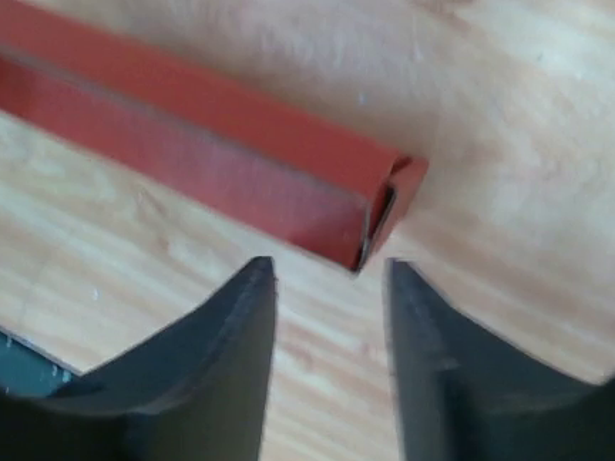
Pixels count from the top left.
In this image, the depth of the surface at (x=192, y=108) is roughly 14.8 centimetres.
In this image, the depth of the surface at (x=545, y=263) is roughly 21.5 centimetres.
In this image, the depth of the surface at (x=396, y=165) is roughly 15.5 centimetres.
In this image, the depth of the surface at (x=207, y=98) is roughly 15.1 centimetres.
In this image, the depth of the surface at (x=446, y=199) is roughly 22.0 centimetres.
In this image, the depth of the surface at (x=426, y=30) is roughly 21.1 centimetres.
